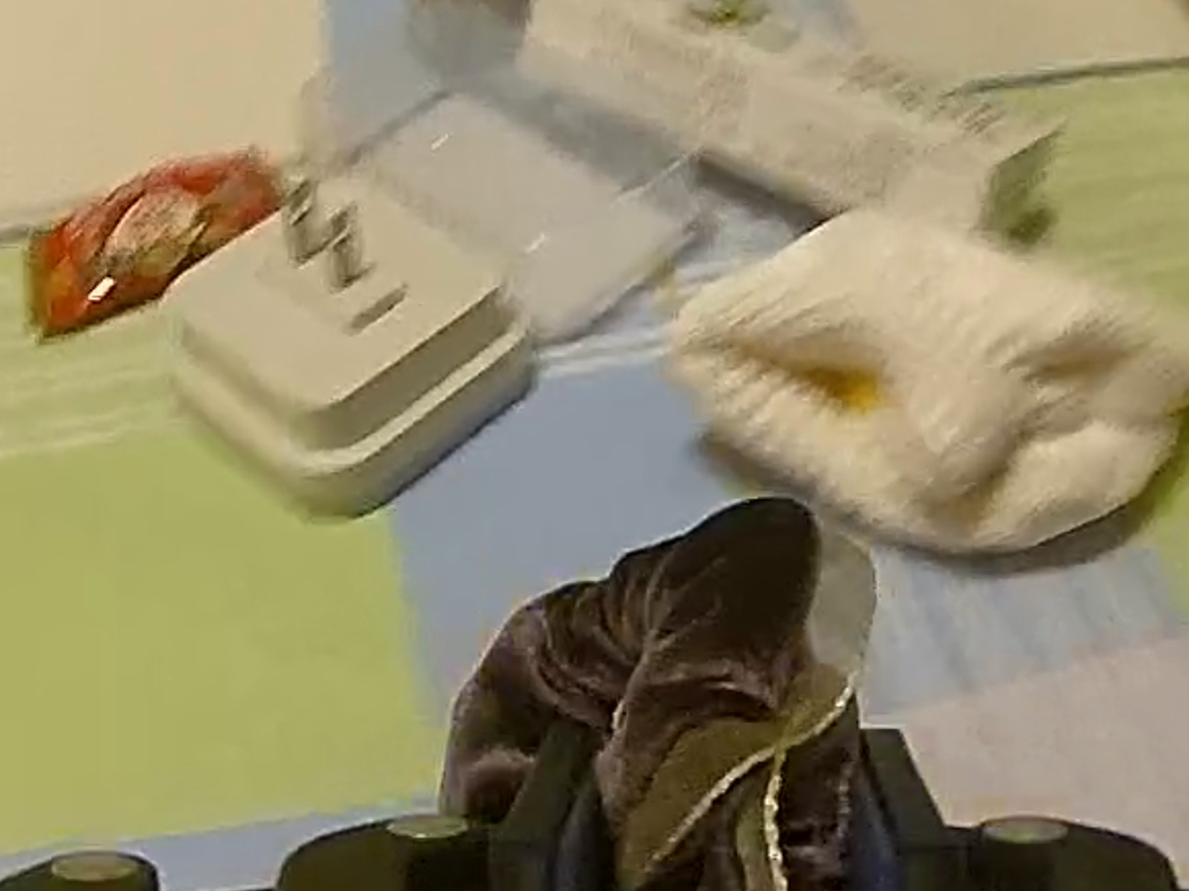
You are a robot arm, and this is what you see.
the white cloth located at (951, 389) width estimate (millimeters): 59
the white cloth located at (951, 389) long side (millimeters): 97
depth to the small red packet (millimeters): 339
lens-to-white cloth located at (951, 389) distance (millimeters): 277
